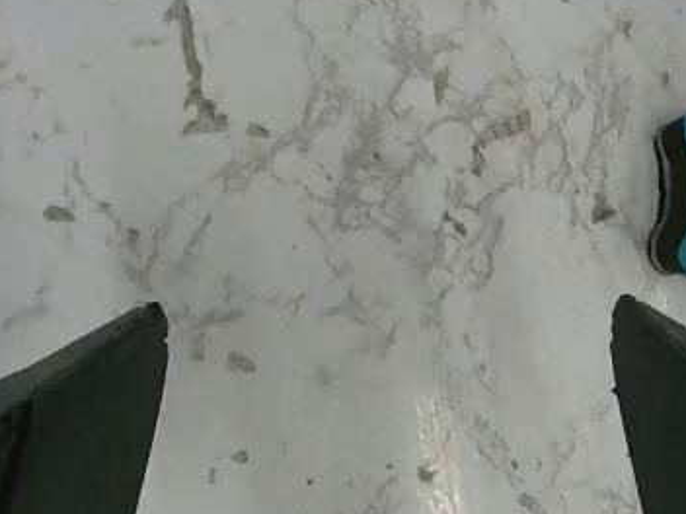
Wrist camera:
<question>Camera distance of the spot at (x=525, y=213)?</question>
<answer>In camera coordinates, the spot at (x=525, y=213) has a depth of 12.5in.</answer>
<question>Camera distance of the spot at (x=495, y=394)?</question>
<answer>In camera coordinates, the spot at (x=495, y=394) has a depth of 12.0in.</answer>
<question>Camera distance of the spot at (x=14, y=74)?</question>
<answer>In camera coordinates, the spot at (x=14, y=74) has a depth of 11.3in.</answer>
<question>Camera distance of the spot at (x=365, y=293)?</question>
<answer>In camera coordinates, the spot at (x=365, y=293) has a depth of 11.8in.</answer>
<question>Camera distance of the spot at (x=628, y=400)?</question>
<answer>In camera coordinates, the spot at (x=628, y=400) has a depth of 5.3in.</answer>
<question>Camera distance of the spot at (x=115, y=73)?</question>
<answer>In camera coordinates, the spot at (x=115, y=73) has a depth of 11.6in.</answer>
